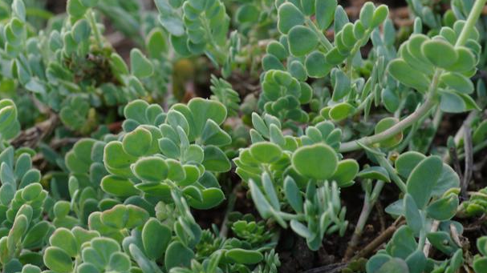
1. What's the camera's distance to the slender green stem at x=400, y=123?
305 mm or so.
